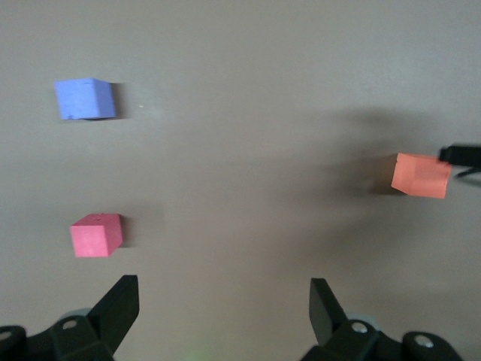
Q: A tool is carried from the pinkish-red cube located at (95, 235) straight over to the orange block located at (421, 175). Does it head right or left in the picture?
A: Right
Q: The purple-blue cube located at (85, 98) would end up on which side, right or left, if the picture were turned through 180°?
A: Right
Q: With y measured upward from the image's bottom edge, which of the purple-blue cube located at (85, 98) or the pinkish-red cube located at (95, 235) comes first when sorting by y descending?
A: The purple-blue cube
Q: If this photo is mirrored horizontally, which side of the orange block located at (421, 175) will the pinkish-red cube located at (95, 235) be on, right or left?
A: Right
Q: Ignoring the half of the frame that the purple-blue cube located at (85, 98) is missing from, which half remains to look at, right or left?
A: Left
